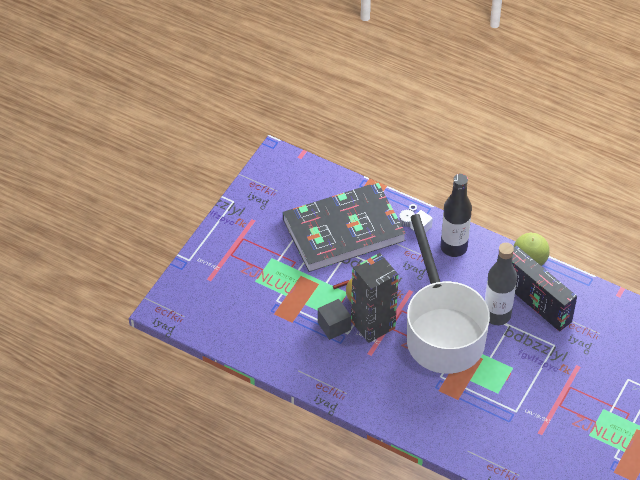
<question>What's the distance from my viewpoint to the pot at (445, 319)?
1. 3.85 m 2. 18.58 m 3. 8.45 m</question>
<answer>1</answer>
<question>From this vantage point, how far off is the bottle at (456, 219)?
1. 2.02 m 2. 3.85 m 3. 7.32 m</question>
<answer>2</answer>
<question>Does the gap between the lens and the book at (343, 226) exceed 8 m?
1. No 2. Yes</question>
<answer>1</answer>
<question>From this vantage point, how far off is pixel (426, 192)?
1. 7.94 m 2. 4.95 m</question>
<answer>2</answer>
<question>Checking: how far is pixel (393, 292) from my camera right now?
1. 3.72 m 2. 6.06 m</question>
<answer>1</answer>
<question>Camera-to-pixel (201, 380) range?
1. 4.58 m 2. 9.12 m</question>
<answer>1</answer>
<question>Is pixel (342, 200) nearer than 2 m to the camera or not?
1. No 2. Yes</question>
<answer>1</answer>
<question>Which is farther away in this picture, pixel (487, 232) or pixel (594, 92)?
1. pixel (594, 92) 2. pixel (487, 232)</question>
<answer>1</answer>
